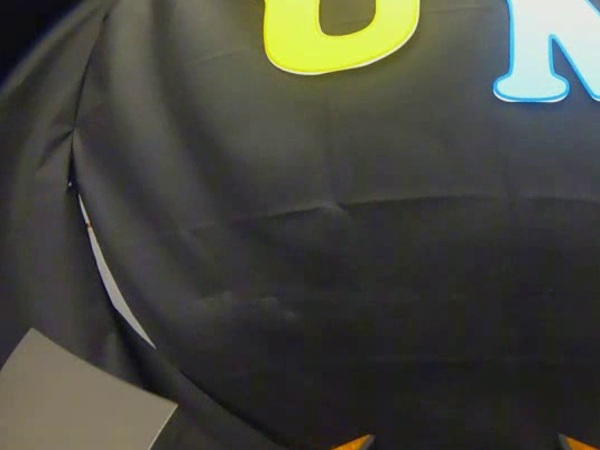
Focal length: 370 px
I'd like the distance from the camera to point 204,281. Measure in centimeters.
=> 81.8 cm
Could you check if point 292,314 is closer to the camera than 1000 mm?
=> yep
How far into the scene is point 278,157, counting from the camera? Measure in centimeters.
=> 69.2 cm
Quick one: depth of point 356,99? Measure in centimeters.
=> 60.3 cm
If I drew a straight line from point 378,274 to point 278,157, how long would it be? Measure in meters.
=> 0.324 m
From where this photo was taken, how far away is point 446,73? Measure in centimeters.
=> 51.6 cm
